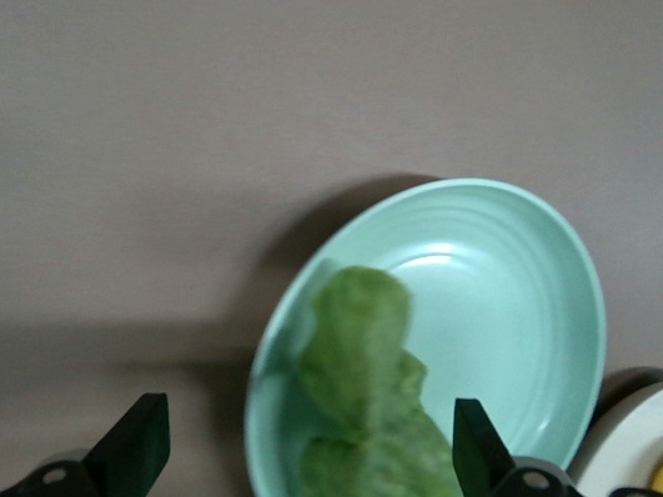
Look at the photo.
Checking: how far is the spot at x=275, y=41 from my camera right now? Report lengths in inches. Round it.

About 8 inches from the camera.

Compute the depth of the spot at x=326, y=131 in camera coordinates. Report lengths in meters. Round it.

0.21 meters or so.

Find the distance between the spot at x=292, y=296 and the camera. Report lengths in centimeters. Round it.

Approximately 18 centimeters.

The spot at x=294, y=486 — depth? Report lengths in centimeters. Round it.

Approximately 21 centimeters.

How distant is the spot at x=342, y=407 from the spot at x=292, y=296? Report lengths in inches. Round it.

It comes to 2 inches.

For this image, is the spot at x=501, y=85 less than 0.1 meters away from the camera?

no

